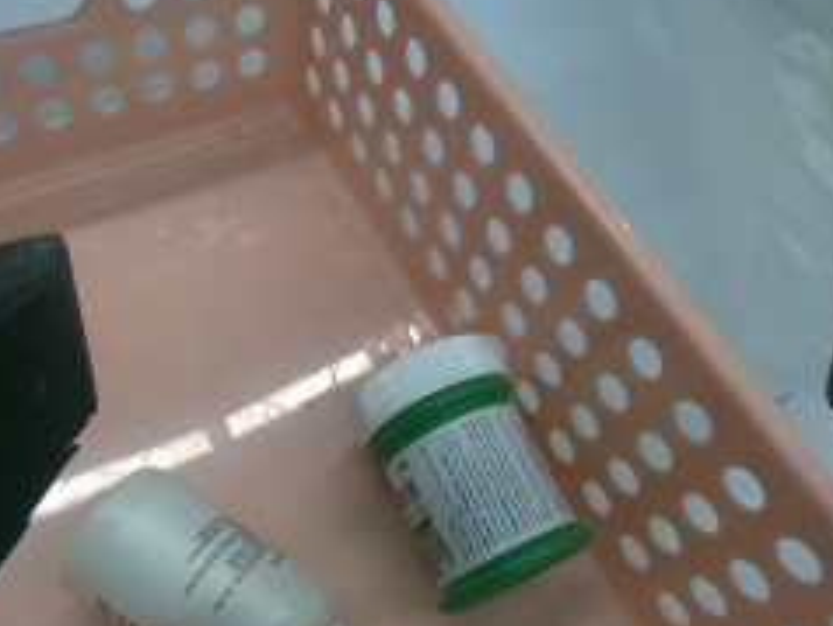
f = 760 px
(1) What's the green jar near (474, 470)'s width (centimeters)?
Solution: Somewhere near 3.5 centimetres.
(2) The white bottle near (208, 599) is how far from the camera (centimeters)?
Solution: About 15.0 centimetres.
(3) If I drew a straight line from the white bottle near (208, 599) to the white table near (659, 82), how long would it be (centimeters)?
Solution: Best guess: 24.0 centimetres.
